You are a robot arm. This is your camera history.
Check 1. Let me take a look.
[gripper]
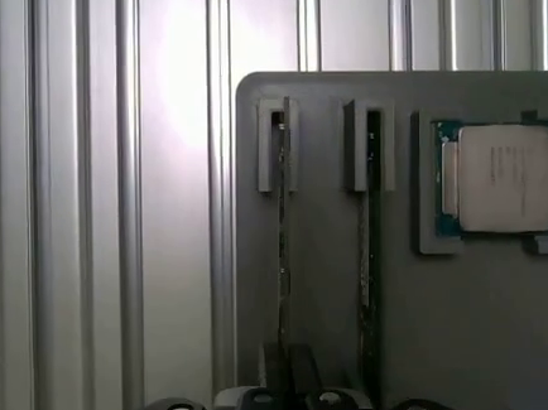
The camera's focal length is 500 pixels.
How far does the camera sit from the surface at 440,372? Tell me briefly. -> About 21.6 cm from the camera.
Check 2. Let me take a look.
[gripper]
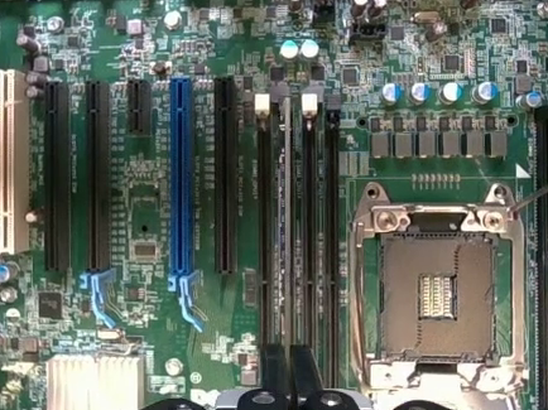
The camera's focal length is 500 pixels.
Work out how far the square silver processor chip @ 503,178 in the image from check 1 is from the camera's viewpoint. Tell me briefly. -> Estimated at 19.9 cm.
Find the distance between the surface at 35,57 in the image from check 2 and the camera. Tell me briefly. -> About 23.3 cm from the camera.
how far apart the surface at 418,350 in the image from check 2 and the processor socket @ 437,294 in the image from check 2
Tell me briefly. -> roughly 2.7 cm
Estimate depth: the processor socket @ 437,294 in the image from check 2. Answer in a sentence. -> The depth is 23.2 cm.
